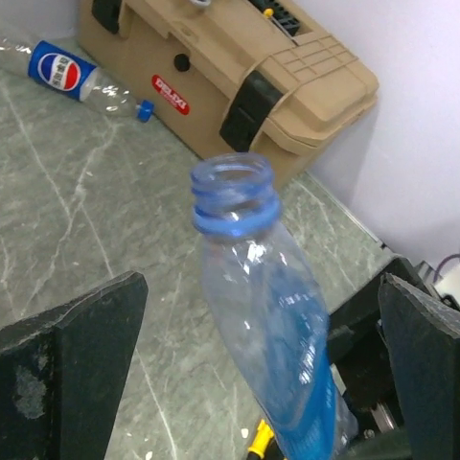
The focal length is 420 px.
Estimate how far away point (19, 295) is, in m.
0.431
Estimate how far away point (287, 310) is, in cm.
16.9
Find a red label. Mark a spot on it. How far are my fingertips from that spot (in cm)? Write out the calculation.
Where the fingertips would meet: at (260, 281), depth: about 14.9 cm
Red label: at (170, 95), depth: about 61.9 cm
Ahead = object depth - fingertip depth = 61.9 - 14.9 = 47.0 cm
Right of the fingertips: about -15.6 cm
Down from the fingertips: about -22.4 cm
Distance = sqrt(ahead^2 + right^2 + down^2) = sqrt(47.0^2 + (-15.6)^2 + (-22.4)^2) = 54.4 cm
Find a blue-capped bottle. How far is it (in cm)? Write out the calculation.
Pixel: (23, 55)
Opposite edges: (58, 91), (74, 55)
Size in pixels = sqrt((74 - 58)^2 + (91 - 55)^2) = 39 px
Actual size: about 5.7 cm
Distance from the camera = focal length * actual size / size in pixels = 420 * 5.7 / 39 = 61.4 cm
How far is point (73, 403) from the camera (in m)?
0.096
